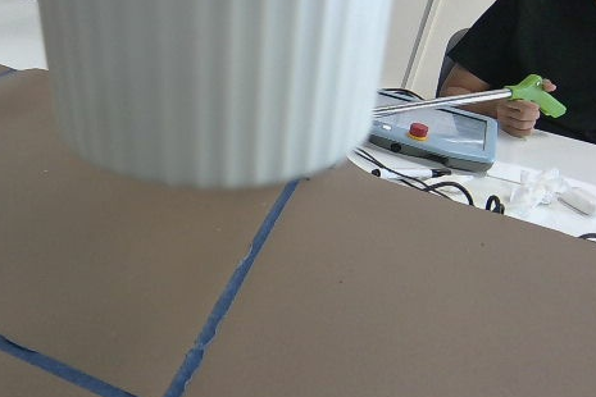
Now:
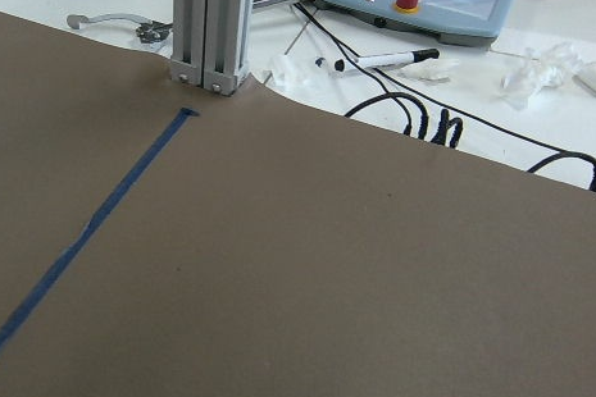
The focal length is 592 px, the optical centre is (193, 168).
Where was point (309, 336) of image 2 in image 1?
[466, 332]
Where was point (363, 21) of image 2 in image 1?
[380, 146]
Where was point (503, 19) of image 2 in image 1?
[493, 152]
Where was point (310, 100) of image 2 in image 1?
hidden
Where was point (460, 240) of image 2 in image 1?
[549, 277]
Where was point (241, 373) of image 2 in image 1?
[425, 354]
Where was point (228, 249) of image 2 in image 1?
[374, 270]
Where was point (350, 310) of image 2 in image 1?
[489, 317]
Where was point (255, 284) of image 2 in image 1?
[408, 295]
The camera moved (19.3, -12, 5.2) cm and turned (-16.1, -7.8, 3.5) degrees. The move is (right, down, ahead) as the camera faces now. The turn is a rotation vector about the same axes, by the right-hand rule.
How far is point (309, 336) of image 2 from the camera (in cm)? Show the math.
Match in image 1: (466, 332)
Lens distortion: small
Corrected for the turn = (466, 332) rotated by (16.1, 7.8, -3.5) degrees = (564, 147)
Parallax in x = 564 − 309 = 255 px
Pixels from centre = 564 − 193 = 371 px
Depth = (focal length × move right − pixels from centre × move ahead) ÷ parallax = (592 × 19.3 − 371 × 5.2) ÷ 255 = (11425.6 − 1929.2) ÷ 255 = 9496.4 ÷ 255 = 37.2 cm
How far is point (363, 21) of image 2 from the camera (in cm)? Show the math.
Match in image 1: (380, 146)
Lens distortion: small
Corrected for the turn = (380, 146) rotated by (16.1, 7.8, -3.5) degrees = (480, -49)
Parallax in x = 480 − 363 = 117 px
Pixels from centre = 480 − 193 = 287 px
Depth = (focal length × move right − pixels from centre × move ahead) ÷ parallax = (592 × 19.3 − 287 × 5.2) ÷ 117 = (11425.6 − 1492.4) ÷ 117 = 9933.2 ÷ 117 = 84.9 cm
